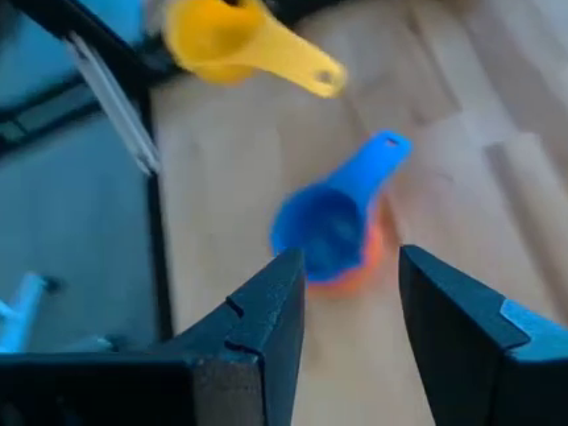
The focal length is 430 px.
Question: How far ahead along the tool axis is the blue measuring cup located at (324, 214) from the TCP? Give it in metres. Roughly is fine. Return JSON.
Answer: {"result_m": 0.22}

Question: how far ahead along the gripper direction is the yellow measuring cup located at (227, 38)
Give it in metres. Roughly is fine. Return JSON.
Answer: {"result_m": 0.25}

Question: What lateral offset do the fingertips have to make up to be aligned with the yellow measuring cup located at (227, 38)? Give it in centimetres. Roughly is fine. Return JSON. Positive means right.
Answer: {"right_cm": -8}

